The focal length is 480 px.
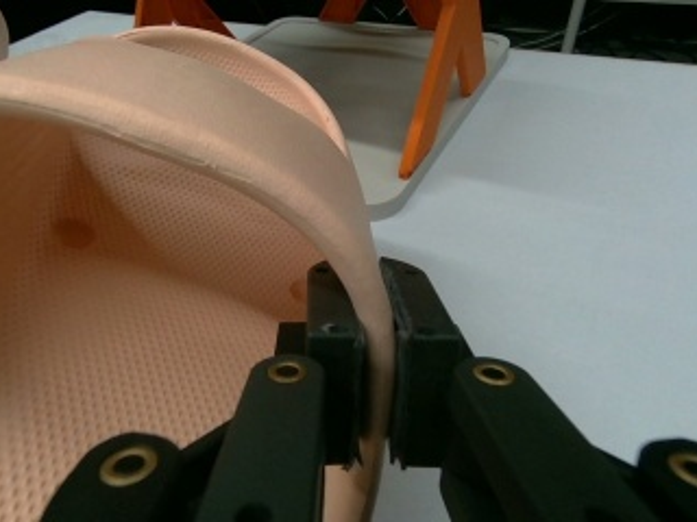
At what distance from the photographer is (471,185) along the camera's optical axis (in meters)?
0.29

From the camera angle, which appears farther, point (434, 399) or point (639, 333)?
point (639, 333)

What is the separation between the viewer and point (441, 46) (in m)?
0.26

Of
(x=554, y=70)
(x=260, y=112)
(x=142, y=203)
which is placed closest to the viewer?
(x=260, y=112)

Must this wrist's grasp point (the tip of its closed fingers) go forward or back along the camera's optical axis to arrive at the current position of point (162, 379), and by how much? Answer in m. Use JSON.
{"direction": "forward", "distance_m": 0.027}

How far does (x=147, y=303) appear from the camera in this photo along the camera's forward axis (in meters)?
0.16

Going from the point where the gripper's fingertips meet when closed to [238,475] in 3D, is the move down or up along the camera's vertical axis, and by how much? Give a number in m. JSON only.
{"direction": "down", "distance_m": 0.016}

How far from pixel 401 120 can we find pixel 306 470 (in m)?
0.30

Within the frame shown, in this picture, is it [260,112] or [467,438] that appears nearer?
[467,438]

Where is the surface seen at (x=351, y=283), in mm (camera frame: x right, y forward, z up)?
(0, 81, -4)

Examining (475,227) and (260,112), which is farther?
(475,227)

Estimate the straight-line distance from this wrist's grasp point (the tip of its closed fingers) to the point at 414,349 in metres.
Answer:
0.04

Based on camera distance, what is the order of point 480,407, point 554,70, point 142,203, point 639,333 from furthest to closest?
1. point 554,70
2. point 639,333
3. point 142,203
4. point 480,407

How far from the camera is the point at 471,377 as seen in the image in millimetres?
69

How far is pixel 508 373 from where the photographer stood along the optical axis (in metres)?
0.07

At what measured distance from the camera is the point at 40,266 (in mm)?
140

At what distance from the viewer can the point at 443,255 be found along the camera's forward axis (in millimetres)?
247

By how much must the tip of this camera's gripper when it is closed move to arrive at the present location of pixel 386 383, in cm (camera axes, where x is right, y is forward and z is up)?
(0.6, -3.0, -1.5)

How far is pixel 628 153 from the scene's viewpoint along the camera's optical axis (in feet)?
0.99

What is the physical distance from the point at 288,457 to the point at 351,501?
0.140 ft

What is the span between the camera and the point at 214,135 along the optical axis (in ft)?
0.23

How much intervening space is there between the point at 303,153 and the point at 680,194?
0.26m

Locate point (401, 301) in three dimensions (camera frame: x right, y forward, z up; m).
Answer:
(0.010, 0.088, -0.007)

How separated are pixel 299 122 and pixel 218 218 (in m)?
0.08

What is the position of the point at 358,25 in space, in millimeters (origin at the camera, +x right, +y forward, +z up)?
(9, 466, 233)

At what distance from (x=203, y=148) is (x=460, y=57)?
0.885 ft

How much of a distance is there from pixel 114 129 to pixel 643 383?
0.20m
